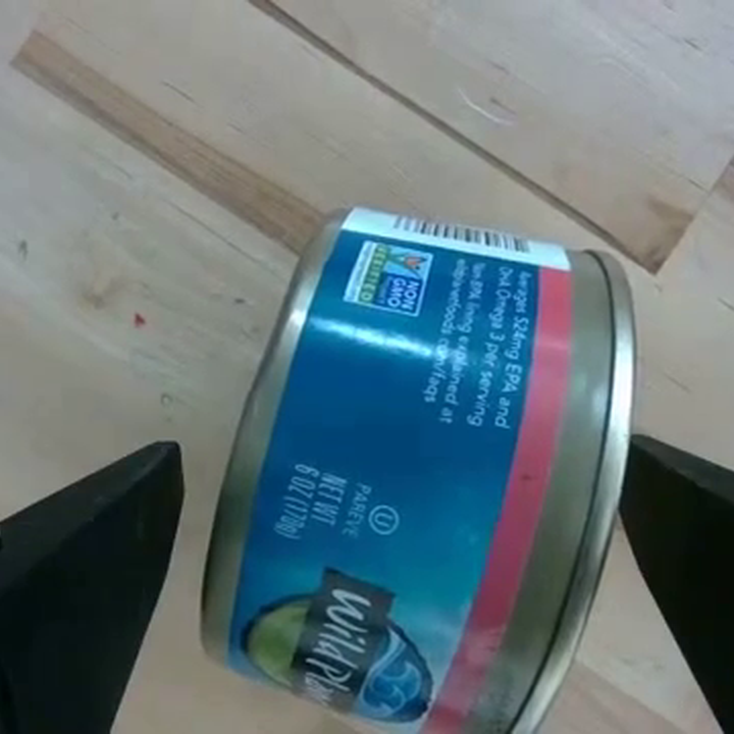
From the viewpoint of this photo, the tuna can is 0.078 m away.
